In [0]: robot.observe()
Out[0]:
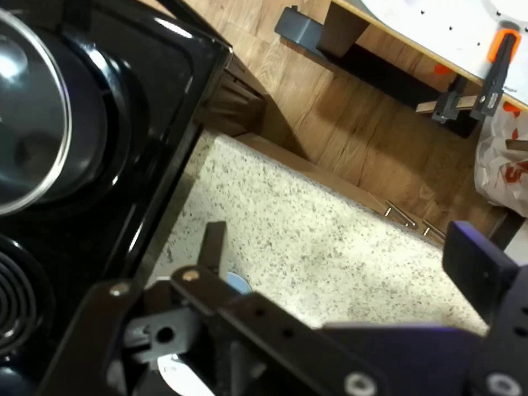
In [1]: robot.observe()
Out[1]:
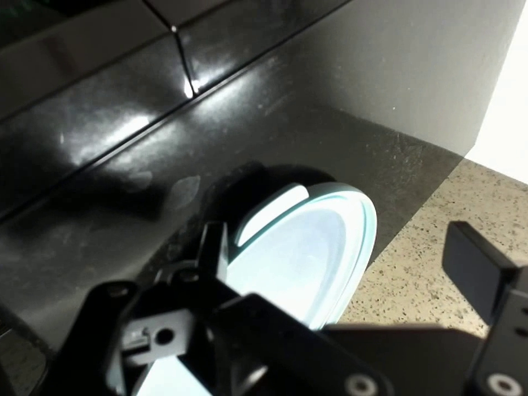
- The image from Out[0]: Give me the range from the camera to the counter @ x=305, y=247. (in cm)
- 51.9 cm
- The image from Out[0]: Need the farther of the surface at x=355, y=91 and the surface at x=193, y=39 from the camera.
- the surface at x=355, y=91
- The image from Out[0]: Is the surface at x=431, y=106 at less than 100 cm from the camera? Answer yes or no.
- yes
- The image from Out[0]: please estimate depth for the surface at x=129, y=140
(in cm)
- 43.9 cm
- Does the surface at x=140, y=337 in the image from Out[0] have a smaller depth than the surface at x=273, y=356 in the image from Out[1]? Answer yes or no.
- no
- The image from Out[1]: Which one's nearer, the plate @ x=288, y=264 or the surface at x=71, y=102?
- the surface at x=71, y=102
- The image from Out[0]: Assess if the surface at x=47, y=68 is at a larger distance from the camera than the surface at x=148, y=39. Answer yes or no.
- no
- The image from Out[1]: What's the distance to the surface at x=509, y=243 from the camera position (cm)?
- 48.2 cm
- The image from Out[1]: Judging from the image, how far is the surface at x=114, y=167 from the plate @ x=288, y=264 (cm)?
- 14.6 cm
